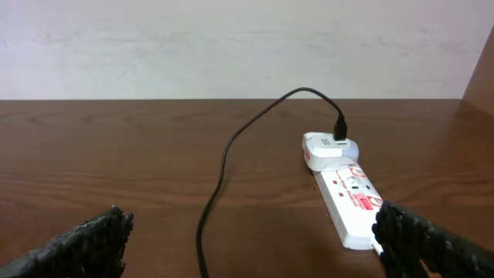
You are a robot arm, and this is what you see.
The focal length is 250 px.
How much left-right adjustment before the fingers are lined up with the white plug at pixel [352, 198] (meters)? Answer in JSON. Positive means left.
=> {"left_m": -0.127}
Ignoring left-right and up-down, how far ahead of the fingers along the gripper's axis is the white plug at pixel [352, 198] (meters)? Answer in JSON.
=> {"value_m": 0.170}
